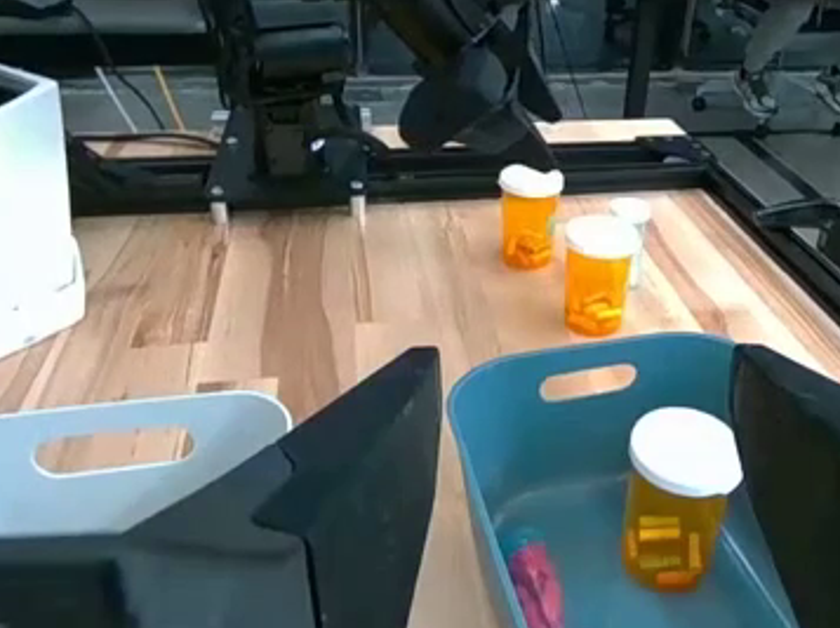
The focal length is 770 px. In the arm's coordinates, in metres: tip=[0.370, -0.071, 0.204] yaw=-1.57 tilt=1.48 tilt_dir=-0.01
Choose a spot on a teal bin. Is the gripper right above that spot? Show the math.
Teal bin: at (542, 448)
Spot straight below the gripper: below the picture
Error right in the picture ≈ 0.007 m
Error up in the picture ≈ 0.189 m
Picture right, in the arm's axes = (cos(yaw), sin(yaw)) = (cos(-1.57), sin(-1.57)) = (0.001, -1.000)
Picture up, in the arm's axes = (-sin(yaw), cos(yaw)) = (1.000, 0.001)
Move = error right × picture right + error up × picture up = 0.007 × (0.001, -1.000) + 0.189 × (1.000, 0.001) = (0.189, -0.007) m
Goal = tip + move = (0.370, -0.071) + (0.189, -0.007) = (0.559, -0.078) m
Length of the move = √(0.189² + (-0.007)²) = 0.189 m
Lined up (within 0.02 m)? 0.189 ≥ 0.02, so no
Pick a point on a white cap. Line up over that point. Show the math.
White cap: at (683, 448)
Spot straight below the gripper: below the picture
Error right in the picture ≈ 0.060 m
Error up in the picture ≈ 0.150 m
Picture right, in the arm's axes = (cos(yaw), sin(yaw)) = (cos(-1.57), sin(-1.57)) = (0.001, -1.000)
Picture up, in the arm's axes = (-sin(yaw), cos(yaw)) = (1.000, 0.001)
Move = error right × picture right + error up × picture up = 0.060 × (0.001, -1.000) + 0.150 × (1.000, 0.001) = (0.150, -0.060) m
Goal = tip + move = (0.370, -0.071) + (0.150, -0.060) = (0.520, -0.131) m
Length of the move = √(0.150² + (-0.060)²) = 0.162 m
Lined up to begin with (within 0.02 m)? 0.162 ≥ 0.02, so no
